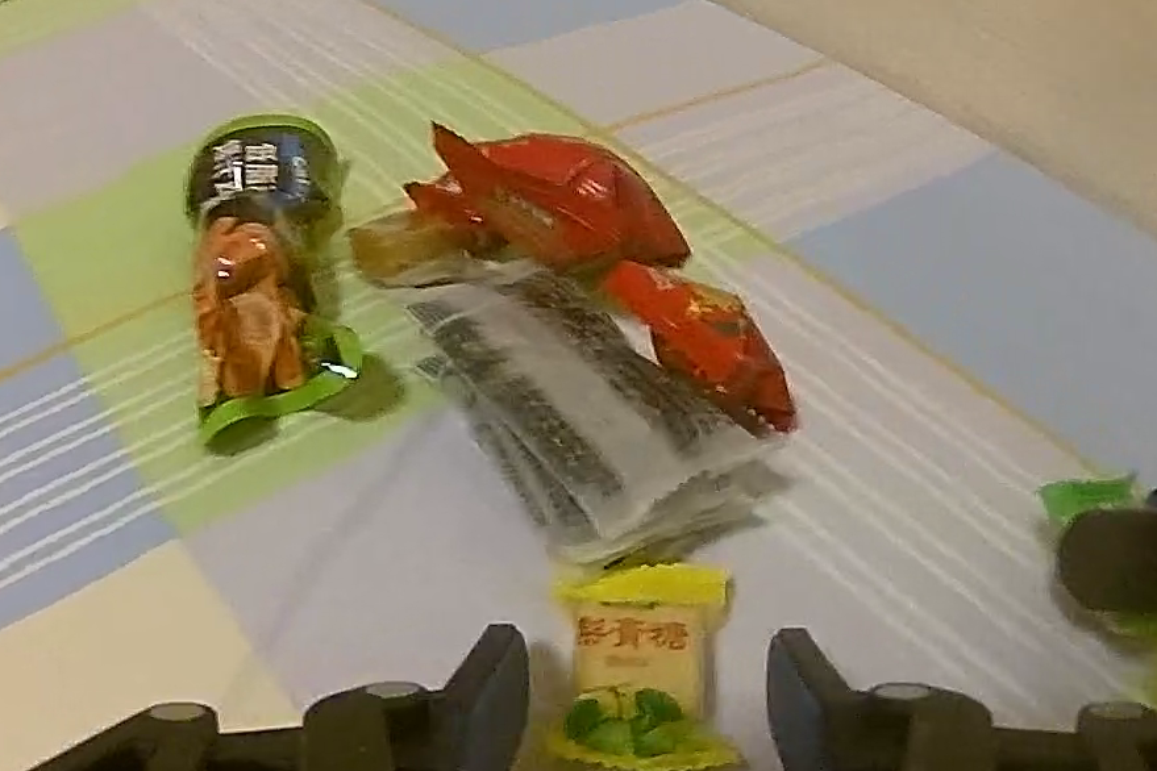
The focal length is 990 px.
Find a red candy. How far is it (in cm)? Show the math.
Location: (703, 333)
Endpoints: (683, 376), (735, 297)
Span in pixels = sqrt((735 - 683)^2 + (376 - 297)^2) = 95 px
Real span: about 1.9 cm
Distance = focal length * real span / span in pixels = 990 * 1.9 / 95 = 19.8 cm
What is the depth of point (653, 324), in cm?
19.3
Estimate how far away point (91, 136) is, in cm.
28.7
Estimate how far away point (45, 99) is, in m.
0.31
